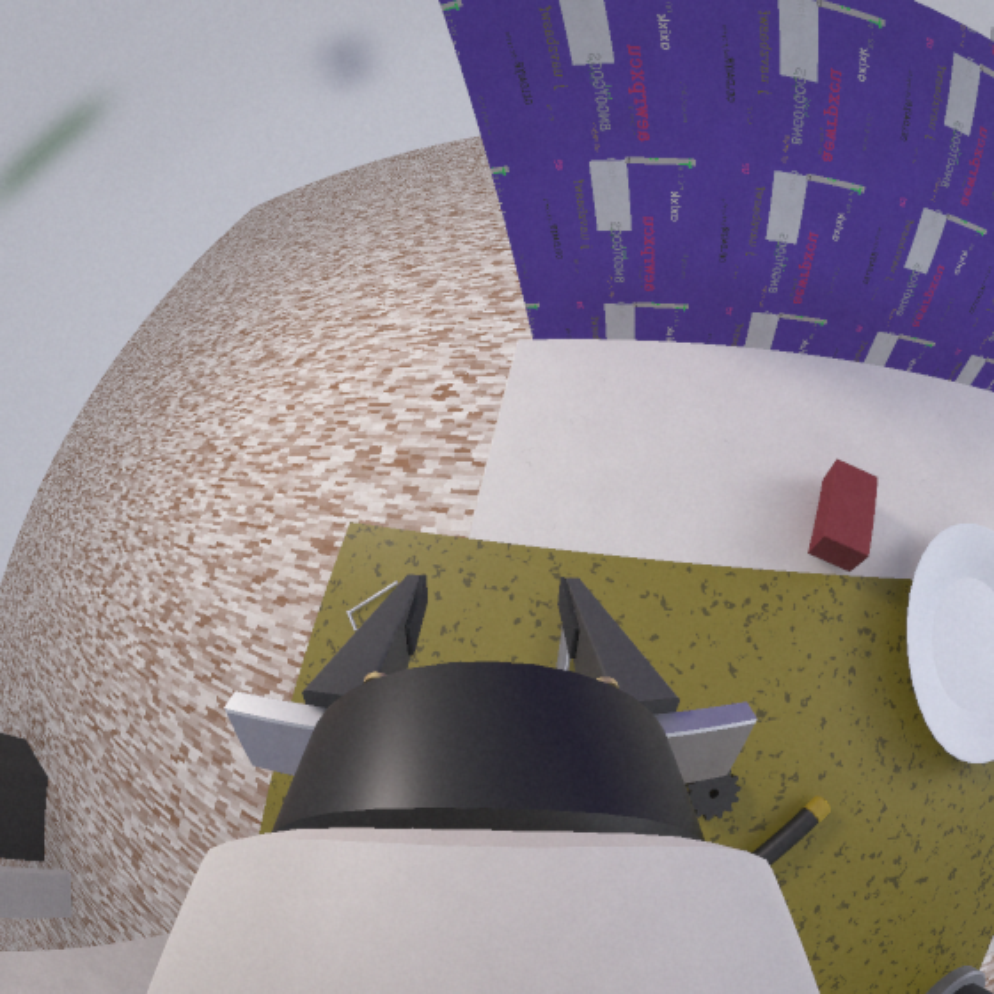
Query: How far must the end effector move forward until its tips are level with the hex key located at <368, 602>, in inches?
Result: Estimated 7.5 in.
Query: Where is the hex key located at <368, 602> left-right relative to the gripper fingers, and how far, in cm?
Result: 10.8 cm to the left to line up with the hex key located at <368, 602>.
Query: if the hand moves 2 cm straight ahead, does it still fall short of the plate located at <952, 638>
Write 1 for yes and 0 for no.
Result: 1
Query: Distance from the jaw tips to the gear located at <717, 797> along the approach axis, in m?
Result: 0.025 m in the pointing direction.
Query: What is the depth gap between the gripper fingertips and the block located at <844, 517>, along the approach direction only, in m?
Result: Estimated 0.127 m.
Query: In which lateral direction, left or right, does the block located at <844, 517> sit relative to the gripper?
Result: I'd say right.
